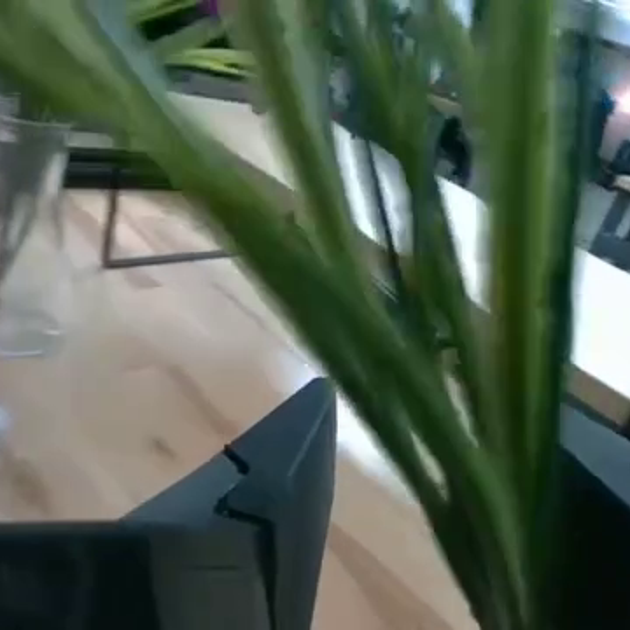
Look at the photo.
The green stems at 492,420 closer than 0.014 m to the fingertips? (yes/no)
No.
